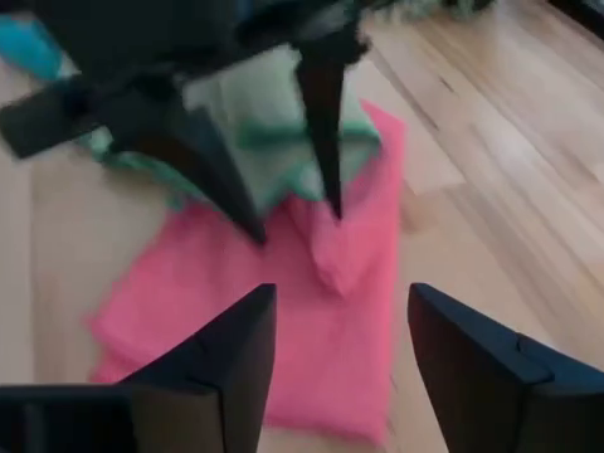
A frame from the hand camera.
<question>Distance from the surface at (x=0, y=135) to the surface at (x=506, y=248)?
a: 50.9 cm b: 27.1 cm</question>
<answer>b</answer>
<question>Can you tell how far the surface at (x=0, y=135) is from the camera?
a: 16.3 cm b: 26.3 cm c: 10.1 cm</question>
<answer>a</answer>
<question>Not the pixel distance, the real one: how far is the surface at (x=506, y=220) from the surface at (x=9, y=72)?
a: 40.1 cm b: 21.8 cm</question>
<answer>a</answer>
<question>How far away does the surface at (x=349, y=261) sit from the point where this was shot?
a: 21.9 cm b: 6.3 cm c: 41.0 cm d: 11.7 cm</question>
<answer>a</answer>
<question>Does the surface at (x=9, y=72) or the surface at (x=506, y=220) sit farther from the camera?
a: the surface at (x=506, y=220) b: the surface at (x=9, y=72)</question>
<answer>b</answer>
